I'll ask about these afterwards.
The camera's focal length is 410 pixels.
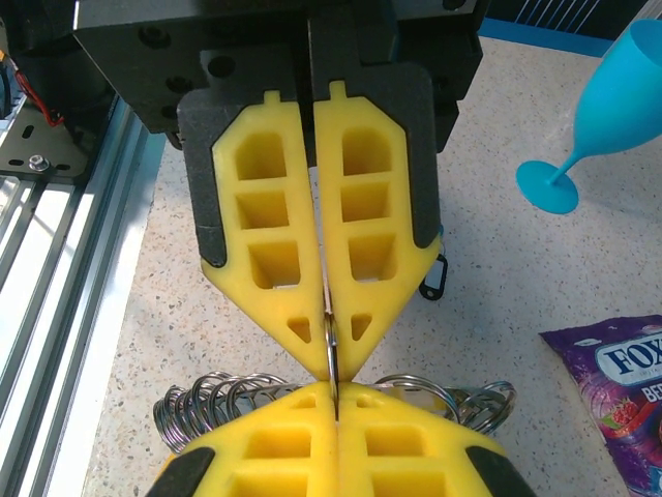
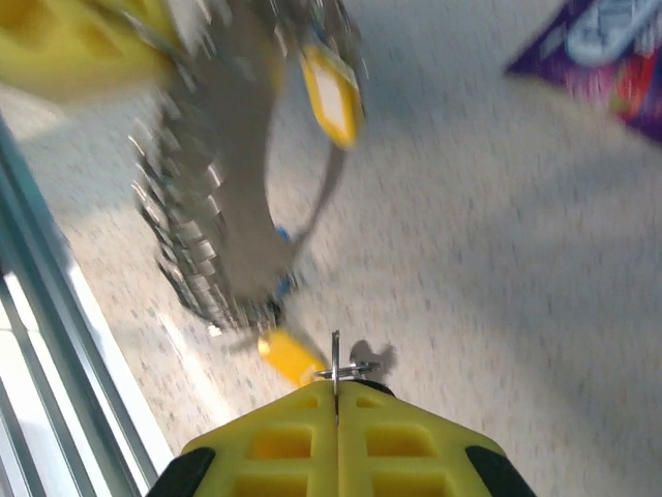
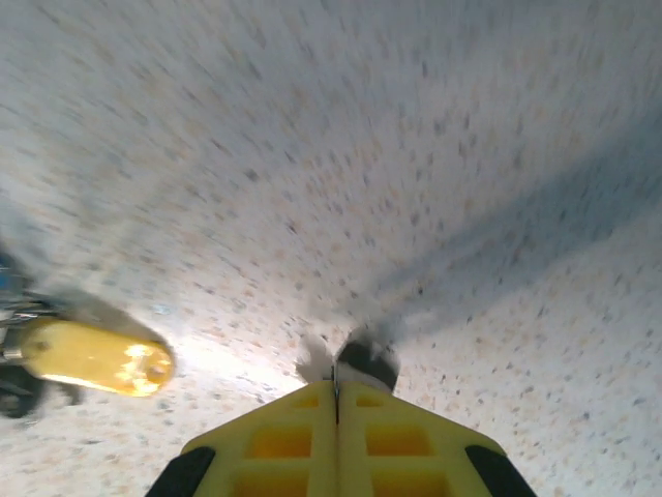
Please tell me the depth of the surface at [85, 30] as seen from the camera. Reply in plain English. The photo places the surface at [85, 30] at a depth of 14.5 cm.
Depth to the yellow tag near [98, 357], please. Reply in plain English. The scene depth at the yellow tag near [98, 357] is 15.1 cm.
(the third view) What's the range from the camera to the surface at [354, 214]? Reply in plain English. The z-distance from the camera to the surface at [354, 214] is 15.1 cm.
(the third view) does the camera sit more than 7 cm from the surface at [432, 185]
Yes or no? yes
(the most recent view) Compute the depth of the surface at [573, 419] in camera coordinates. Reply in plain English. The surface at [573, 419] sits 15.9 cm from the camera.
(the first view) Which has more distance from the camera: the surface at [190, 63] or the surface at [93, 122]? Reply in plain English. Between the surface at [93, 122] and the surface at [190, 63], the one lying at greater depth is the surface at [93, 122].
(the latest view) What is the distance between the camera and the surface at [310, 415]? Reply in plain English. Measured from the camera, the surface at [310, 415] is 7.4 cm away.
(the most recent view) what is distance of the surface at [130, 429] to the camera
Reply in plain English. The distance between the lens and the surface at [130, 429] is 16.1 cm.
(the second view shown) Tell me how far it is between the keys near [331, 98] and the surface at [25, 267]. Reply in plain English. Straight-line distance, the keys near [331, 98] to the surface at [25, 267]: 30.5 cm.
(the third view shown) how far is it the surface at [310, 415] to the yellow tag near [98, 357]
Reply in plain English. A straight line from the surface at [310, 415] to the yellow tag near [98, 357] would be 11.4 cm long.
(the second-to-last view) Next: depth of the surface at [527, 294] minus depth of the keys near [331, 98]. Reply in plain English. The difference in camera distance, the surface at [527, 294] minus the keys near [331, 98], is 10.0 cm.
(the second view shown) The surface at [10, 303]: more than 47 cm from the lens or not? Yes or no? no
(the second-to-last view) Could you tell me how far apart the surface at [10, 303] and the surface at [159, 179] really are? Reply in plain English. Straight-line distance, the surface at [10, 303] to the surface at [159, 179]: 28.1 cm.
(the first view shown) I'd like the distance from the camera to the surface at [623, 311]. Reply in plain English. The distance from the camera to the surface at [623, 311] is 38.3 cm.
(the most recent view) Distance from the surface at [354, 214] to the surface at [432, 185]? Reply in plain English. The actual distance between the surface at [432, 185] and the surface at [354, 214] is close to 3.1 cm.
